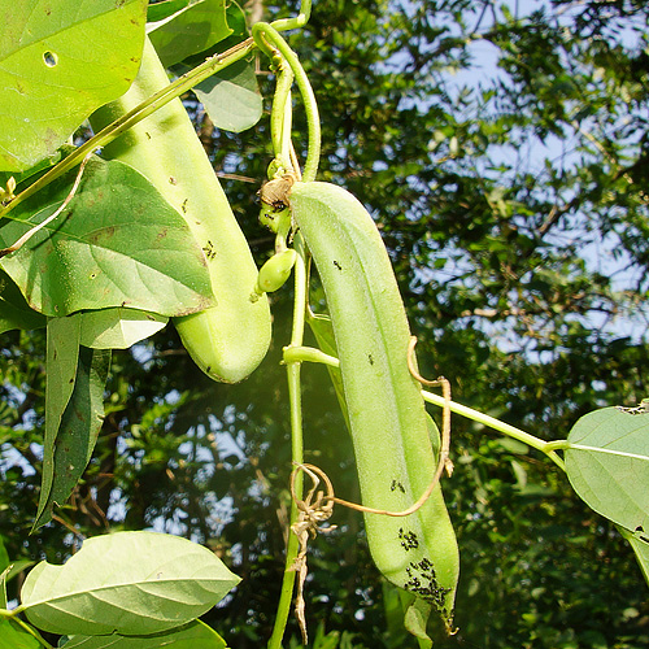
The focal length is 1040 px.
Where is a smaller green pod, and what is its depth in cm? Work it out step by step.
Pixel: (275, 271)
Endpoints: (258, 292), (292, 249)
Apparent size = sqrt((292 - 258)**2 + (292 - 249)**2) = 55 px
Physical size ~ 3.0 cm
Distance from the camera = focal length * physical size / apparent size = 1040 * 3.0 / 55 = 56.7 cm
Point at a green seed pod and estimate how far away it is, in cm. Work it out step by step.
Pixel: (380, 396)
Endpoints: (330, 186), (447, 626)
Apparent size = sqrt((447 - 330)**2 + (626 - 186)**2) = 455 px
Physical size ~ 23.5 cm
Distance from the camera = focal length * physical size / apparent size = 1040 * 23.5 / 455 = 53.7 cm
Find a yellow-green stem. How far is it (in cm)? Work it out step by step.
Pixel: (497, 426)
Endpoints: (422, 391), (565, 466)
Apparent size = sqrt((565 - 422)**2 + (466 - 391)**2) = 161 px
Physical size ~ 9.0 cm
Distance from the camera = focal length * physical size / apparent size = 1040 * 9.0 / 161 = 58.1 cm
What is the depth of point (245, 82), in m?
0.788
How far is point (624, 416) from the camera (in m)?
0.613
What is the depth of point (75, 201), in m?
0.598
